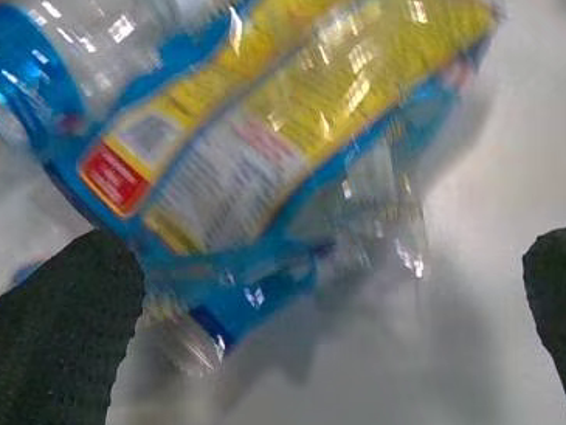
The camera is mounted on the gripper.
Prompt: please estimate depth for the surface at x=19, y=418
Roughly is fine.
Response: 0.06m

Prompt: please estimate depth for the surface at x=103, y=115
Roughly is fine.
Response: 0.21m

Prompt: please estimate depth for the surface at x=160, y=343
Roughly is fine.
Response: 0.18m

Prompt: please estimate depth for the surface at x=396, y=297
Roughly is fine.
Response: 0.19m

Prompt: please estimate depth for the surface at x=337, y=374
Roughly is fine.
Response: 0.18m

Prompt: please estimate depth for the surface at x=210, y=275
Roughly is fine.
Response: 0.18m

